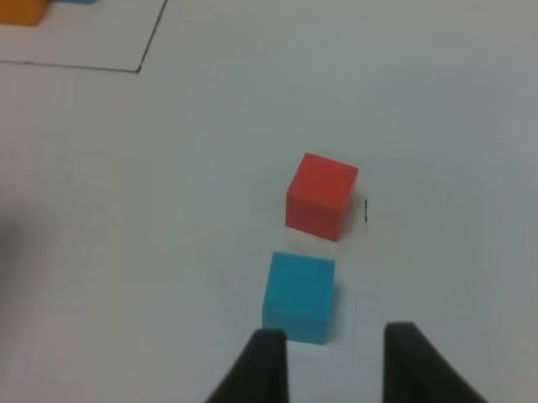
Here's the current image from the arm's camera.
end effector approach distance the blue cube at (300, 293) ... 21.2 centimeters
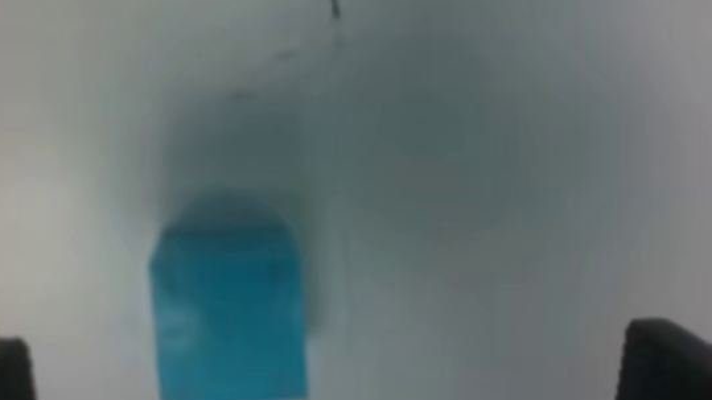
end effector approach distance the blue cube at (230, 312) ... 8.3 centimeters
